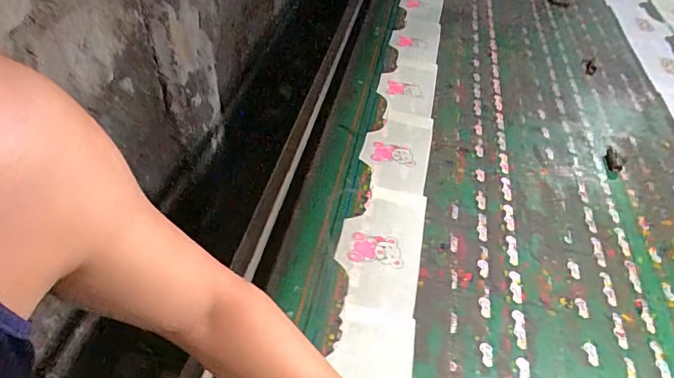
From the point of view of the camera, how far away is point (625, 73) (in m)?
1.24

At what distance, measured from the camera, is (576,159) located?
3.124ft

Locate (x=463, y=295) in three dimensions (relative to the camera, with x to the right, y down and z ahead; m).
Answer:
(0.195, 0.164, 0.700)

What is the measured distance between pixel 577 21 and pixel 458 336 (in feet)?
4.38

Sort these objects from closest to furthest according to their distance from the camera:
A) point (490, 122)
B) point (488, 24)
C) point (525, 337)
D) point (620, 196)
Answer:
point (525, 337) → point (620, 196) → point (490, 122) → point (488, 24)

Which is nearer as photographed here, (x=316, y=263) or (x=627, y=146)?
(x=316, y=263)

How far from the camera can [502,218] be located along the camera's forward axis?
82.0 cm

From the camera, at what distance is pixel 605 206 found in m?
0.86

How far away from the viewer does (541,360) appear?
0.64 m

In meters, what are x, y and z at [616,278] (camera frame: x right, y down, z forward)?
(0.459, 0.146, 0.745)

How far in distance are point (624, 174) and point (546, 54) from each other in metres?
0.50

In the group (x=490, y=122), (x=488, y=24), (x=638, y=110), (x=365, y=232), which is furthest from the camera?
(x=488, y=24)

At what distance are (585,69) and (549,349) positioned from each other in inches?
35.63

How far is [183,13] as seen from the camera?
1123mm

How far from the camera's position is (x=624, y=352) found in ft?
2.15

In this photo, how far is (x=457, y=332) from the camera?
654mm

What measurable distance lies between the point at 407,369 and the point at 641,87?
1031 mm

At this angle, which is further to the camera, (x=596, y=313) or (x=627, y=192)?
(x=627, y=192)

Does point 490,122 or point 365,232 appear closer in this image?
point 365,232

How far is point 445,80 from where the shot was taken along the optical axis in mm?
1106

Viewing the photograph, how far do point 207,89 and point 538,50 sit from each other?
97.8 cm

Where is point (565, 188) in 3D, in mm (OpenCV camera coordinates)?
(446, -1, 888)

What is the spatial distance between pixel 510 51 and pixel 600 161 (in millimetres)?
555
